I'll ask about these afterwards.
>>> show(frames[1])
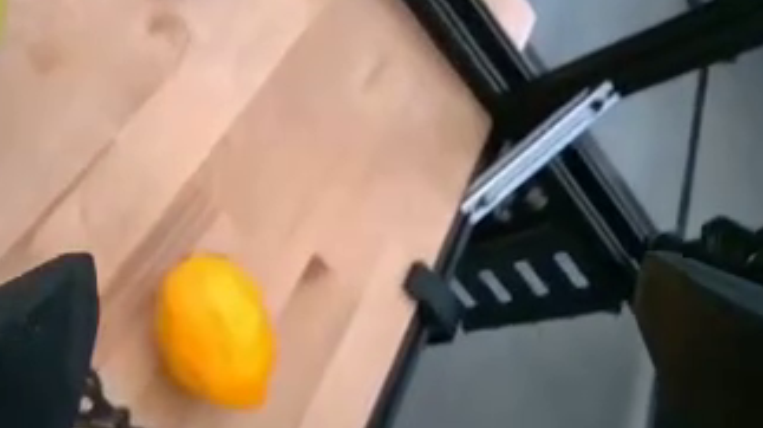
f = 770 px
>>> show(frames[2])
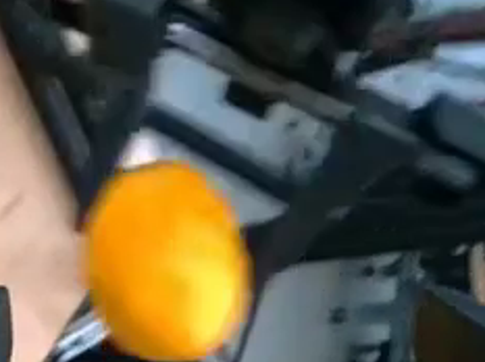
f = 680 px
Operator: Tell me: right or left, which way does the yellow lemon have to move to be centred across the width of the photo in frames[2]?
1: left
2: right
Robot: 2
